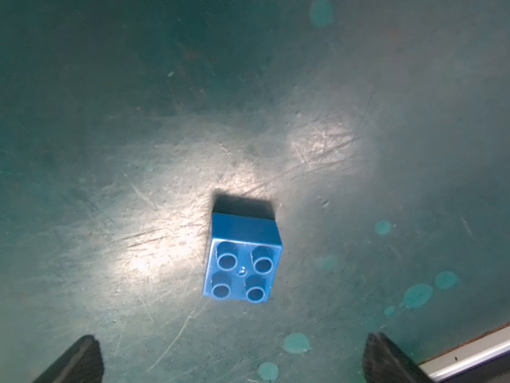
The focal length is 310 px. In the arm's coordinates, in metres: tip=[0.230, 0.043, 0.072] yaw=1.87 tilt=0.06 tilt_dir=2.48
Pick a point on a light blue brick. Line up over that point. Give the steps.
Light blue brick: at (245, 238)
Spot straight below the gripper: (218, 260)
Gap right in the image: about 0.012 m
Gap up in the image: about 0.008 m
Image right, in the arm's axes = (cos(yaw), sin(yaw)) = (cos(1.87), sin(1.87)) = (-0.295, 0.956)
Image up, in the arm's axes = (-sin(yaw), cos(yaw)) = (-0.956, -0.295)
Move = gap right * image right + gap up * image up = 0.012 * (-0.295, 0.956) + 0.008 * (-0.956, -0.295) = (-0.011, 0.009) m
Target = tip + move = (0.230, 0.043) + (-0.011, 0.009) = (0.219, 0.052) m
Length of the move = sqrt((-0.011)^2 + 0.009^2) = 0.014 m
Lined up before the move (within 0.02 m)? 0.014 < 0.02, so yes
